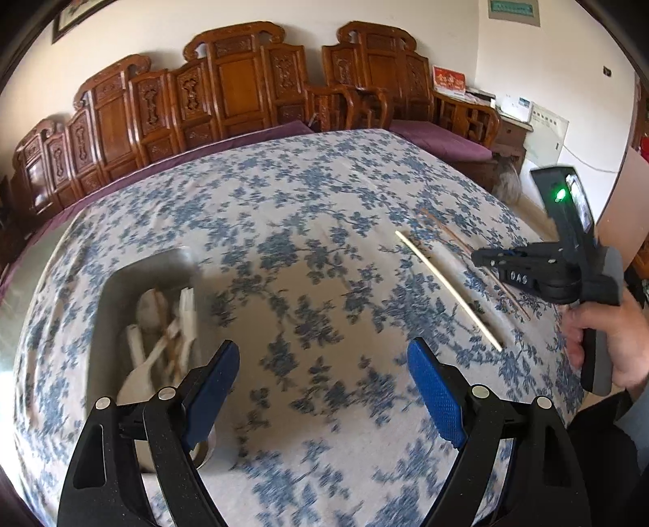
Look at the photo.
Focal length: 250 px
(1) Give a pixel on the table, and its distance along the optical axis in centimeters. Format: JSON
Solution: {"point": [284, 195], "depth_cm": 38.1}
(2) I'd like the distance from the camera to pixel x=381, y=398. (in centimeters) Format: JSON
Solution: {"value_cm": 17.9}
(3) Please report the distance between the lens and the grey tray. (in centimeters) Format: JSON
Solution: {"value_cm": 21.3}
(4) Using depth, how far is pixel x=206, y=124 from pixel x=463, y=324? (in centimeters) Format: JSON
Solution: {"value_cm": 131.6}
